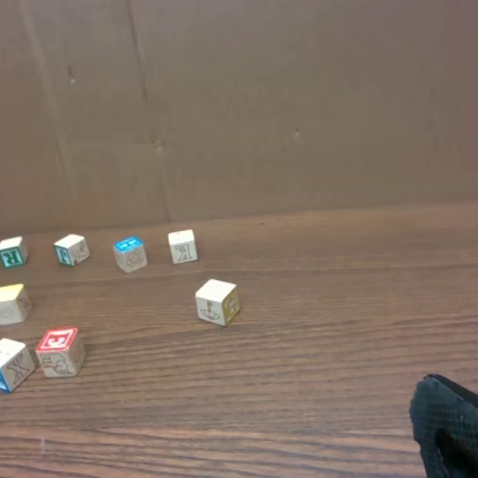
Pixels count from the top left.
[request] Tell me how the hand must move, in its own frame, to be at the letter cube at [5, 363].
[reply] Left by 0.171 metres / down by 0.174 metres / forward by 0.210 metres.
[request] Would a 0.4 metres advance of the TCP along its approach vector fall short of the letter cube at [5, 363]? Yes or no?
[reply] No.
